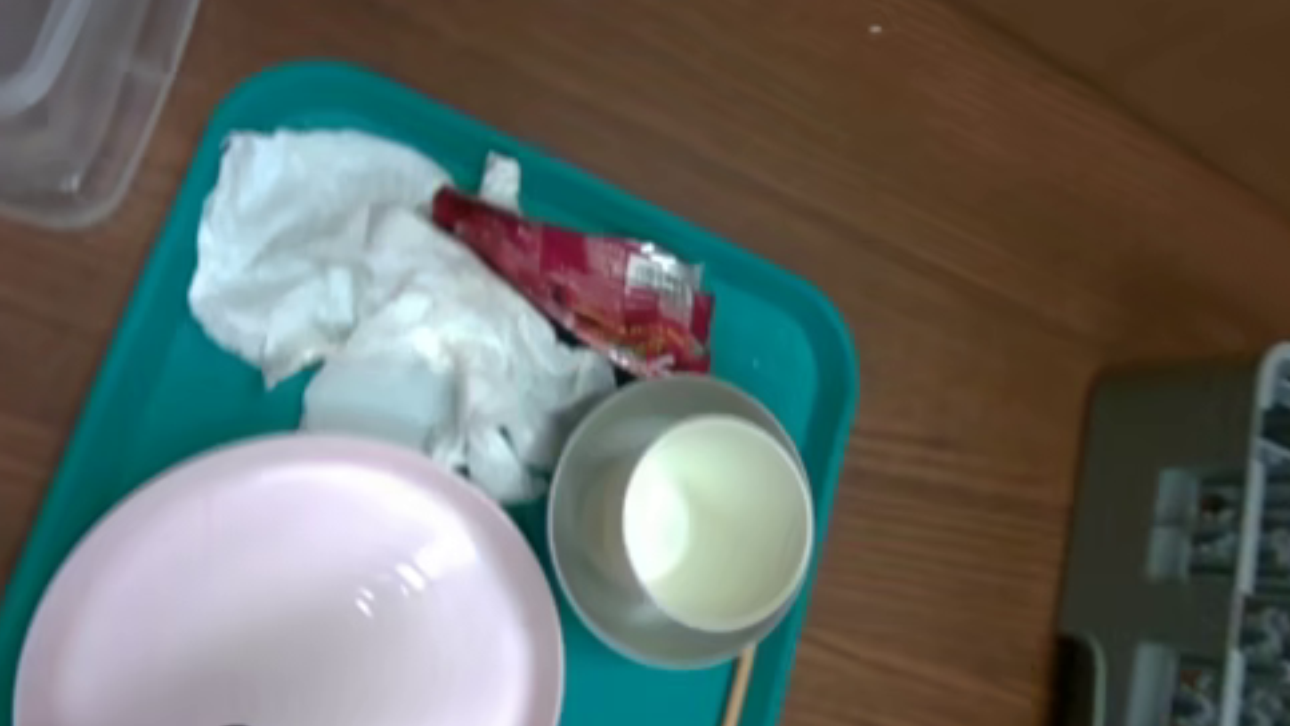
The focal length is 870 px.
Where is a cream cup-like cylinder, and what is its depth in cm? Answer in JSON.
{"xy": [717, 492], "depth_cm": 33.0}
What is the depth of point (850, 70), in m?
0.467
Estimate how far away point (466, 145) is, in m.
0.365
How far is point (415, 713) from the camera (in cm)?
35.0
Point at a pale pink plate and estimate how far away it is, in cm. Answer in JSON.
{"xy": [300, 596], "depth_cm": 33.4}
